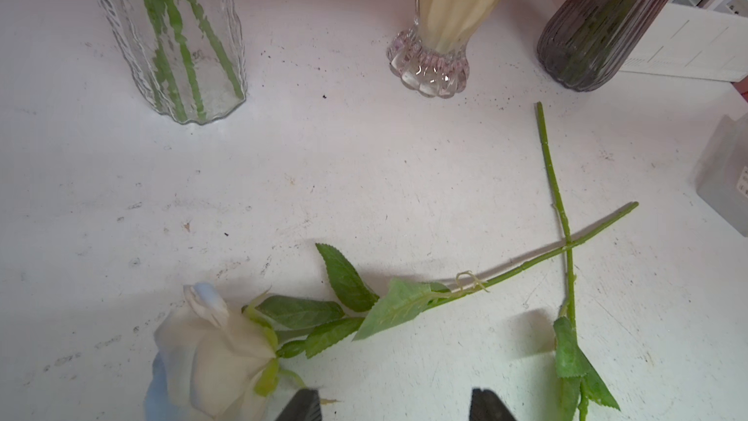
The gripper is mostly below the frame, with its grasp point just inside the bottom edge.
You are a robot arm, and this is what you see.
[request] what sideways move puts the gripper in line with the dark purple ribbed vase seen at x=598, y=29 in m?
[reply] 0.232 m right
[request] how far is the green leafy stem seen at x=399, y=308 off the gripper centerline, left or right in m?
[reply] 0.004 m right
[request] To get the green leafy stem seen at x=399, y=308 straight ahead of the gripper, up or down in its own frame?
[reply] down
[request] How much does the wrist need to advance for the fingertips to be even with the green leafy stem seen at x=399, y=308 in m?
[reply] 0.092 m
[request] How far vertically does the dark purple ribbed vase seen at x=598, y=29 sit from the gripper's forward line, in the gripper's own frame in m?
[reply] 0.102 m up
